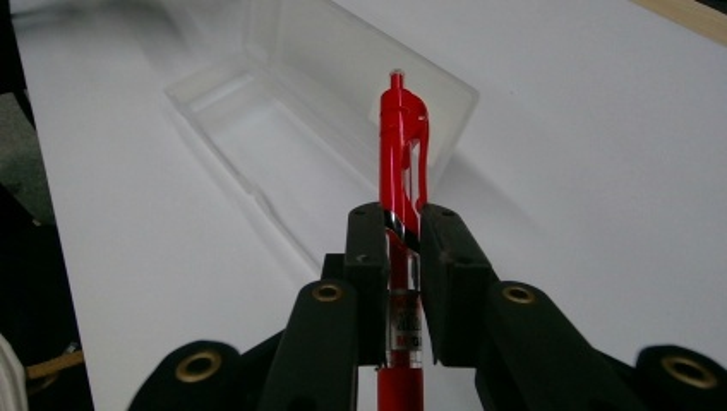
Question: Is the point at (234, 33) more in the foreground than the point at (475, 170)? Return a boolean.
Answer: false

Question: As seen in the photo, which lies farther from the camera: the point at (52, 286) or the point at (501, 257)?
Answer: the point at (52, 286)

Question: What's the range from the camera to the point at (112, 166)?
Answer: approx. 27.4 centimeters

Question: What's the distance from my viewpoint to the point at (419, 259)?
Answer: approx. 9.1 centimeters

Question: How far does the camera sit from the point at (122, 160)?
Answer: approx. 27.7 centimeters

